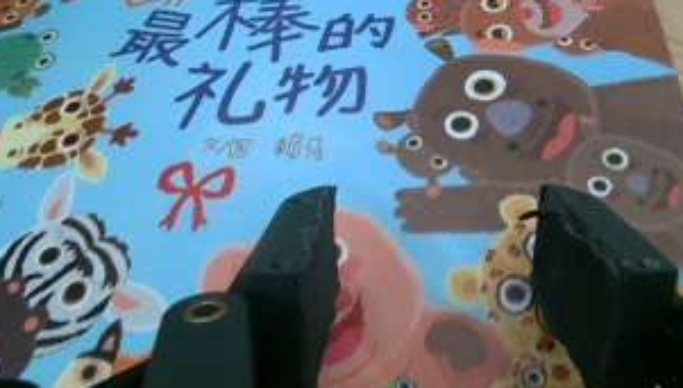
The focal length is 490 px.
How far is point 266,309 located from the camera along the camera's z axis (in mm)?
70

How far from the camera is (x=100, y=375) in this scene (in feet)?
0.38

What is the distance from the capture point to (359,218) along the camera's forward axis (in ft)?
0.41

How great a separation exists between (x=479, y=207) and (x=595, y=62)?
5.9 cm

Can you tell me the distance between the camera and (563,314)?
0.08m

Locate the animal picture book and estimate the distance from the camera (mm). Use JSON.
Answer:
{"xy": [370, 94], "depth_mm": 147}

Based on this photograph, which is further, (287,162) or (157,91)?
(157,91)

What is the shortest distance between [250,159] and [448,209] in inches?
2.28

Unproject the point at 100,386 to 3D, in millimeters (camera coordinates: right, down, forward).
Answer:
(-30, 24, 65)

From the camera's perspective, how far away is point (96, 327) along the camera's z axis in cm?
12.4

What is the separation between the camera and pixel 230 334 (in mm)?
62

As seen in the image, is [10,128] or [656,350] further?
[10,128]

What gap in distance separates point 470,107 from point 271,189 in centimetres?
6.0

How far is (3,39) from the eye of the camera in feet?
0.66

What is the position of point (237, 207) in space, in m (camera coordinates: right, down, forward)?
(-0.027, 0.004, 0.134)

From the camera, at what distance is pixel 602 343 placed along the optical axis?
0.07 m

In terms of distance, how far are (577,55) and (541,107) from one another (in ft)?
0.08

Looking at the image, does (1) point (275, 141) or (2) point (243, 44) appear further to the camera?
(2) point (243, 44)
